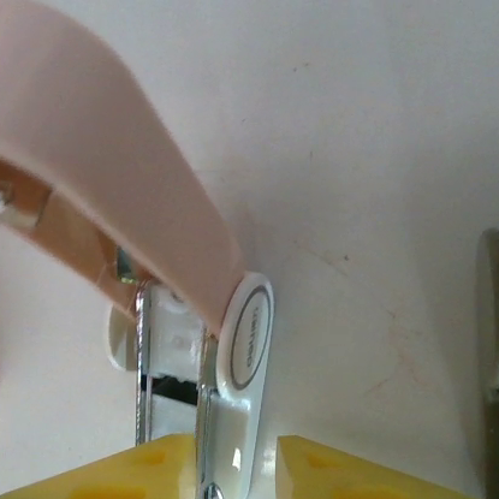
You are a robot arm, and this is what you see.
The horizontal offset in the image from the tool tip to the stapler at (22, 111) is 2.0 centimetres left.
